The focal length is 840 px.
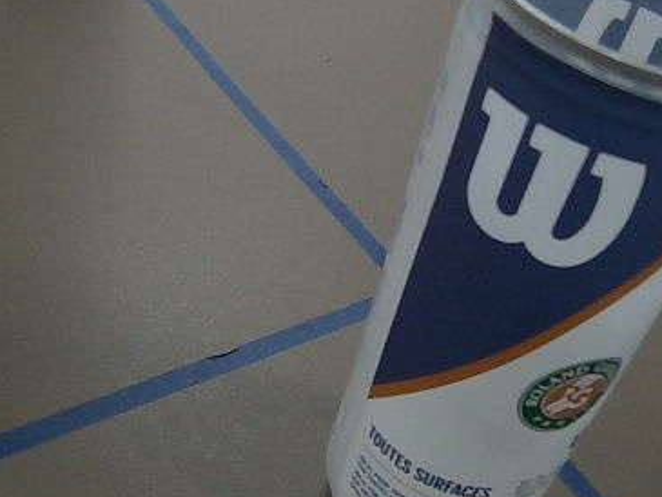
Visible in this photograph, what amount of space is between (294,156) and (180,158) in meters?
0.06

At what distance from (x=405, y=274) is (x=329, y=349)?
15.4cm

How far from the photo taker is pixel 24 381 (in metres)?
0.33

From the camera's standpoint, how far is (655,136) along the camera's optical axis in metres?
0.15

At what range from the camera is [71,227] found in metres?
0.39

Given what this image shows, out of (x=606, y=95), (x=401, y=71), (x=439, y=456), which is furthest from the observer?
(x=401, y=71)

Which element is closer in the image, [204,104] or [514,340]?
[514,340]

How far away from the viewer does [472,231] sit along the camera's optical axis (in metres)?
0.19

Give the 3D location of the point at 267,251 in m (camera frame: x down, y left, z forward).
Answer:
(0.001, 0.030, 0.400)

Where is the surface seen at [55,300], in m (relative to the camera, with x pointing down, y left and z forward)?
(0.021, 0.113, 0.358)

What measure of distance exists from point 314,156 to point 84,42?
0.504 ft

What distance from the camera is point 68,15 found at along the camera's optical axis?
0.52 m

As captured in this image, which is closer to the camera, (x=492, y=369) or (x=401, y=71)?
(x=492, y=369)

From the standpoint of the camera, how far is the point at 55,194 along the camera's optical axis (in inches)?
15.87

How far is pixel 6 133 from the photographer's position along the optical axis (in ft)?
1.41

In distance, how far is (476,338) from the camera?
0.665 feet

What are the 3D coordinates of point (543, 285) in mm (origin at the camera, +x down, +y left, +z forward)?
(8, -47, 185)

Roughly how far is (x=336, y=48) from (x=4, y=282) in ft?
0.89

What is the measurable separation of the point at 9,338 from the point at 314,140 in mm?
198

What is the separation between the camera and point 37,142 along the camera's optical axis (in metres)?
0.43

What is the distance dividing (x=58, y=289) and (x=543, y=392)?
8.98 inches

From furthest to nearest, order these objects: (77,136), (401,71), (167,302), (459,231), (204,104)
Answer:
(401,71) → (204,104) → (77,136) → (167,302) → (459,231)

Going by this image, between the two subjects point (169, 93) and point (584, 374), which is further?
point (169, 93)
